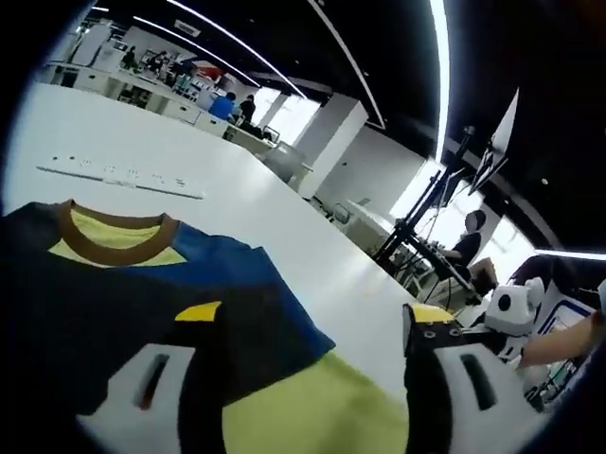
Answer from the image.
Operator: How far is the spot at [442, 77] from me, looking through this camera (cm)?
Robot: 139.7 cm
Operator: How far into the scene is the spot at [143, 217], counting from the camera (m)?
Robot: 0.152 m
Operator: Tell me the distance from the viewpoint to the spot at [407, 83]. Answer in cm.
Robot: 231.7 cm
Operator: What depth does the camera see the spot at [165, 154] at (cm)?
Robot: 29.6 cm
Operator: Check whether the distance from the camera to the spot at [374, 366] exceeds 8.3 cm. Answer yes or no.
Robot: Yes
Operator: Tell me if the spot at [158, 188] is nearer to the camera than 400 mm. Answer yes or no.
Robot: Yes
